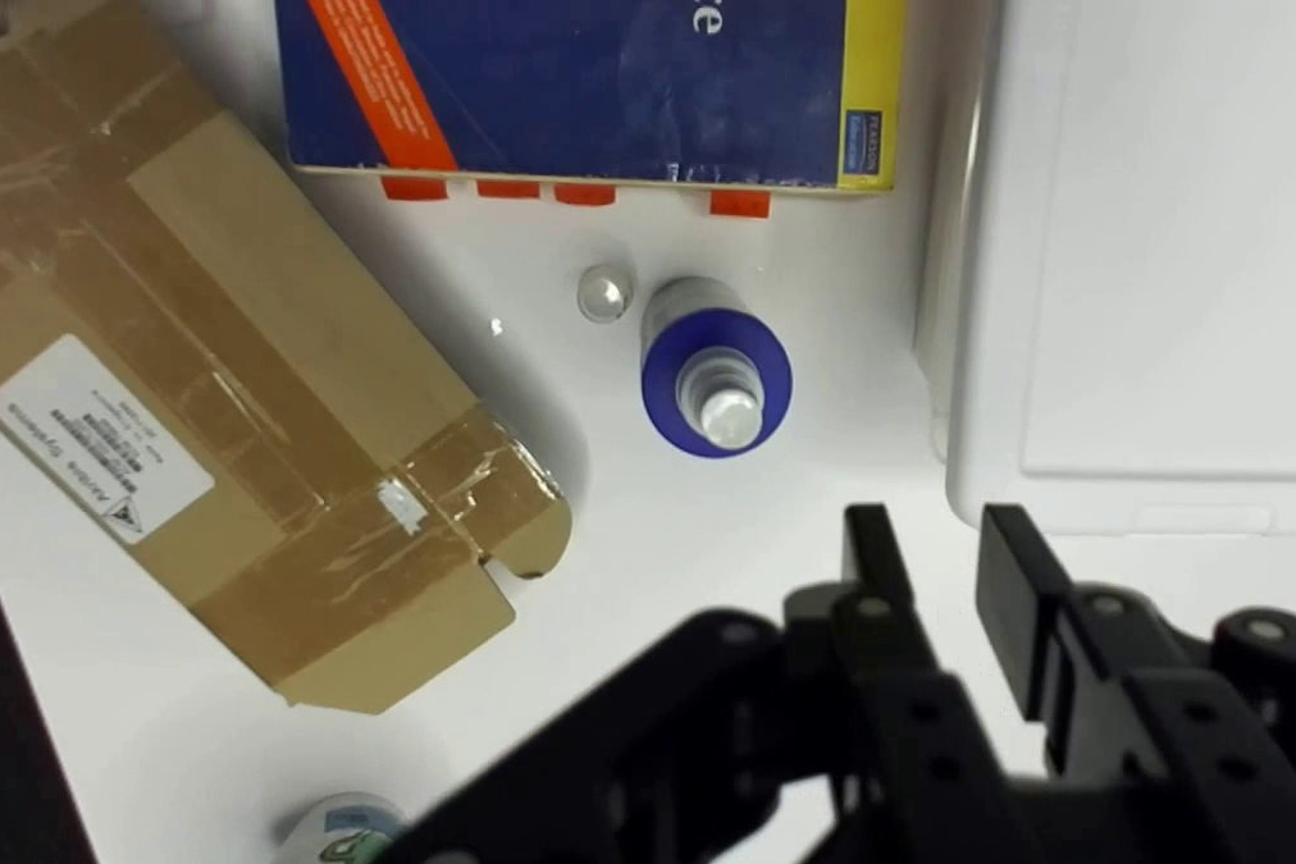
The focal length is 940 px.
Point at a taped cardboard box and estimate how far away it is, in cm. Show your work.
Location: (176, 341)
Edges: (60, 483), (339, 241)
Apparent size = √((339 − 60)² + (483 − 241)²) = 369 px
Actual size ≈ 15.0 cm
Distance = focal length × actual size / apparent size = 940 × 15.0 / 369 = 38.2 cm
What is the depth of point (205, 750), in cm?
46.2
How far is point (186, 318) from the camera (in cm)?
35.1
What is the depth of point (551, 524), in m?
0.41
